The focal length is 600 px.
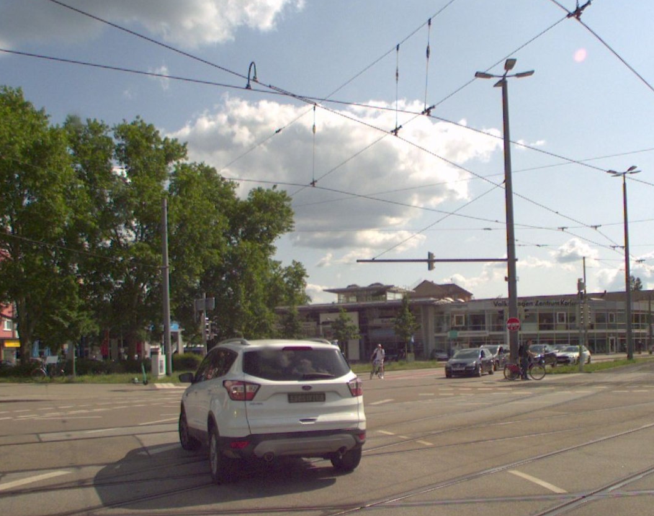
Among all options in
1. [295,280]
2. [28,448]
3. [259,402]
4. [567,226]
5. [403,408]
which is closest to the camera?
[259,402]

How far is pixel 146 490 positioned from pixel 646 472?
18.8 feet

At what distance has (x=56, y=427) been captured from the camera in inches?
503

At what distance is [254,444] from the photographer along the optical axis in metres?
6.06

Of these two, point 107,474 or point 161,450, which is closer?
point 107,474

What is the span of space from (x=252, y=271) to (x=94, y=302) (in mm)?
13443

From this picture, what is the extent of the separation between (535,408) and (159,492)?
10391 millimetres

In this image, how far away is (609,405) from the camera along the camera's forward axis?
13.8m

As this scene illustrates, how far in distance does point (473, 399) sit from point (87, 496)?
508 inches

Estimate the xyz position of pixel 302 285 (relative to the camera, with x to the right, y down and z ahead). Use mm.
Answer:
(-2178, 2663, 55744)

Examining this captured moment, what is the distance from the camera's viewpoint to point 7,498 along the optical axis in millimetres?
6278

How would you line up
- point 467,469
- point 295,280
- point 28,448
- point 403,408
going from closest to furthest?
point 467,469 → point 28,448 → point 403,408 → point 295,280

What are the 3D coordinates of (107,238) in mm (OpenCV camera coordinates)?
(-18822, -1415, 52820)

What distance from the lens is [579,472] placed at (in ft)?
21.8

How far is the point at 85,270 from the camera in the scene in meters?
44.4

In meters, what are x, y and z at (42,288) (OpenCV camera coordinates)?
(-23.45, 2.61, 50.36)

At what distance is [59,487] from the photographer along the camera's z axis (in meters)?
6.78

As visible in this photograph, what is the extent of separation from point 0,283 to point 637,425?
1548 inches

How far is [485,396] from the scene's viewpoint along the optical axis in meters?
17.4

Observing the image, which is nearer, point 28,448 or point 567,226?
point 28,448

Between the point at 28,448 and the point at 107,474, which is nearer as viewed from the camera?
the point at 107,474

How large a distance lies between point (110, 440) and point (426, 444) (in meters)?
5.53

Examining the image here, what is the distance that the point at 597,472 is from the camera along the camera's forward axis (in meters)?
6.68
